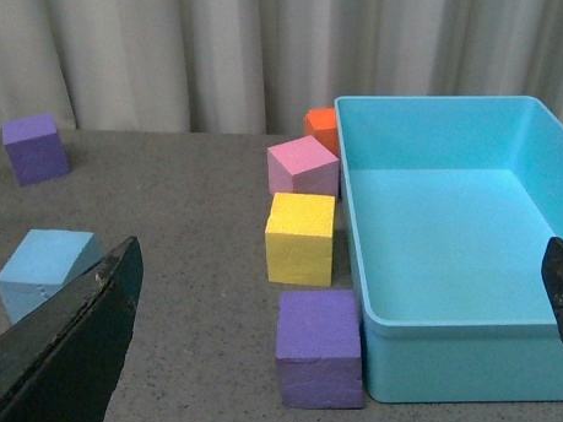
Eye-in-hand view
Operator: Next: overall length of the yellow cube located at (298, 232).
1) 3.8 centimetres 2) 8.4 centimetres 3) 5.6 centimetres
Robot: 2
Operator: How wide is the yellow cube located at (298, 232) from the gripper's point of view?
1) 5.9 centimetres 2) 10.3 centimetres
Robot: 1
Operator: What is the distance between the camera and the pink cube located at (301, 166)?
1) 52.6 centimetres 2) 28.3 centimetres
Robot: 1
